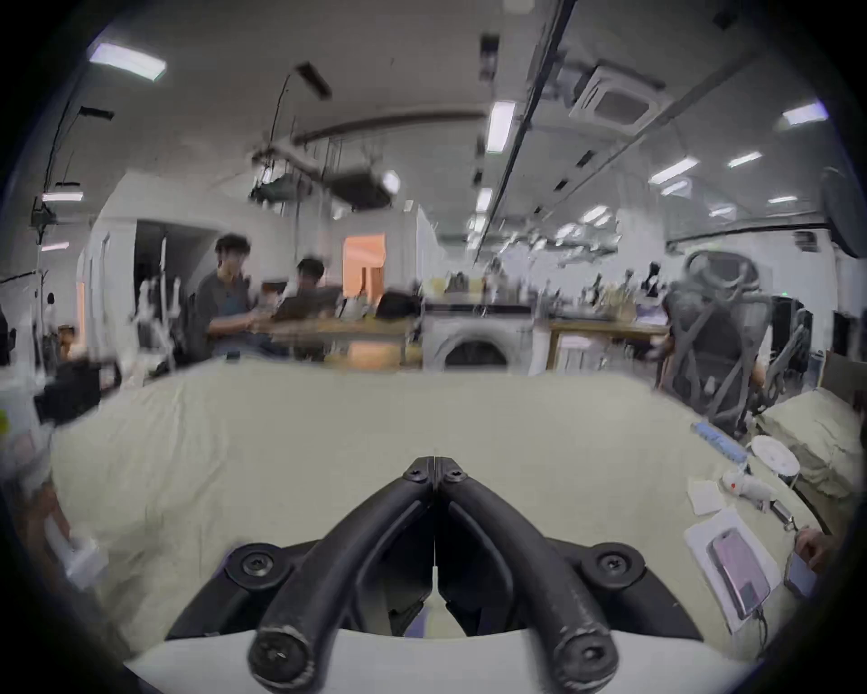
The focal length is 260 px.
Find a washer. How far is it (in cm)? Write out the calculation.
Pixel: (486, 336)
Endpoints: (421, 336), (532, 339)
Size in pixels = √((532 − 421)² + (339 − 336)²) = 111 px
Actual size ≈ 58.4 cm
Distance = focal length × actual size / size in pixels = 260 × 58.4 / 111 = 136.8 cm
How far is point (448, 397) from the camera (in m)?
0.763
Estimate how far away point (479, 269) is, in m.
7.845
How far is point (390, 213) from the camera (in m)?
5.774
